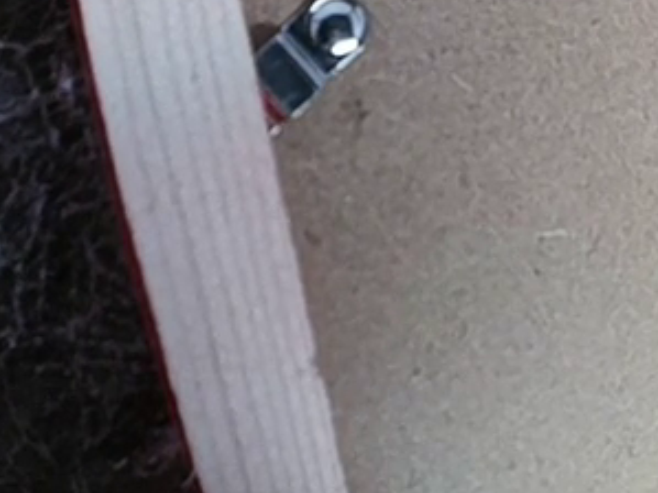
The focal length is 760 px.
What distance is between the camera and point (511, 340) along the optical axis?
0.333ft

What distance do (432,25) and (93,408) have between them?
0.065 metres

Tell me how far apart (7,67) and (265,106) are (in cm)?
3.1

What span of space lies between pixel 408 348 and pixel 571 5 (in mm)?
52

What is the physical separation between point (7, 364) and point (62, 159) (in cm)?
2.6

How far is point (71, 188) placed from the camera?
0.282 ft

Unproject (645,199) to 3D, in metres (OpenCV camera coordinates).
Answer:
(0.047, -0.007, 0.105)

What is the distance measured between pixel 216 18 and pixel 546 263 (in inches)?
2.15

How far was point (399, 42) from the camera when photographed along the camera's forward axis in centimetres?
9.2

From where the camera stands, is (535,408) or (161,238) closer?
(161,238)

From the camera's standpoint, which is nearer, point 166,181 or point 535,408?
point 166,181

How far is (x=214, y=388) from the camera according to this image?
0.283 feet

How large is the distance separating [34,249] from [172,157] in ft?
0.068

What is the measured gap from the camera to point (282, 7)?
0.287 feet

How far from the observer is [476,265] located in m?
0.099

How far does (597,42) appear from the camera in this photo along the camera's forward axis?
0.099 metres

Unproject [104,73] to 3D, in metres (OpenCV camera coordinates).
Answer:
(-0.025, -0.019, 0.079)

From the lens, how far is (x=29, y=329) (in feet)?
0.283

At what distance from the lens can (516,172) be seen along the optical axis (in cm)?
9.8

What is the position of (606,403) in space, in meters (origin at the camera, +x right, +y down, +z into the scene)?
(0.042, 0.024, 0.108)
